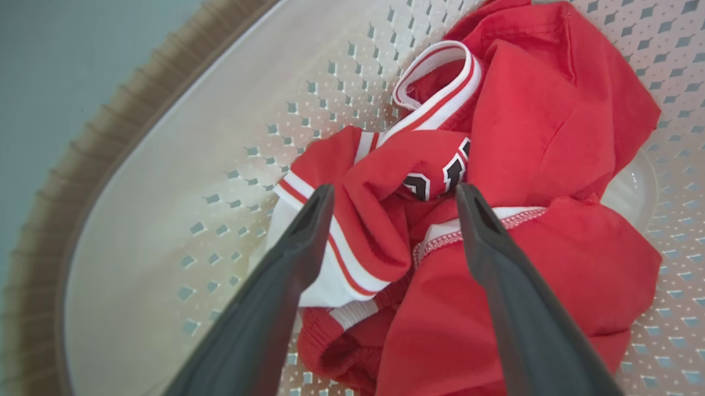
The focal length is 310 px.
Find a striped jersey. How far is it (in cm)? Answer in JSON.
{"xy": [361, 227], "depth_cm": 14.2}
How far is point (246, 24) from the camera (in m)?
0.094
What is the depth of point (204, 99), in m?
0.098
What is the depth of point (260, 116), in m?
0.125
